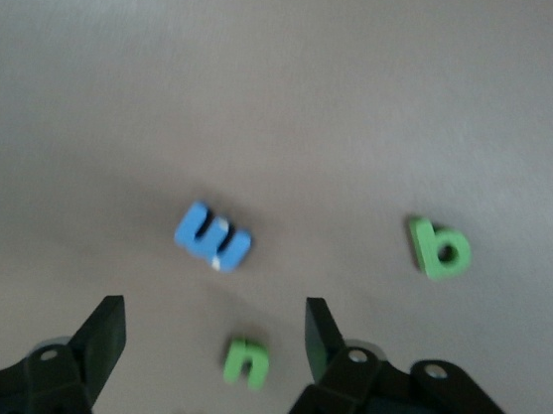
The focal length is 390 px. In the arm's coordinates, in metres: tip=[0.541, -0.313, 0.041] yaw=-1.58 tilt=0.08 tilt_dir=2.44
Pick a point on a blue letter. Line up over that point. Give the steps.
Blue letter: at (213, 235)
Going straight down, the gripper lands at: (224, 279)
Error right in the picture ~ -0.004 m
Error up in the picture ~ 0.027 m
Picture right, in the arm's axes = (cos(yaw), sin(yaw)) = (cos(-1.58), sin(-1.58)) = (-0.009, -1.000)
Picture up, in the arm's axes = (-sin(yaw), cos(yaw)) = (1.000, -0.009)
Move = error right * picture right + error up * picture up = -0.004 * (-0.009, -1.000) + 0.027 * (1.000, -0.009) = (0.027, 0.004) m
Goal = tip + move = (0.541, -0.313) + (0.027, 0.004) = (0.568, -0.309) m
Length of the move = sqrt(0.027**2 + 0.004**2) = 0.027 m
Lined up already (within 0.02 m)? 0.027 >= 0.02, so no
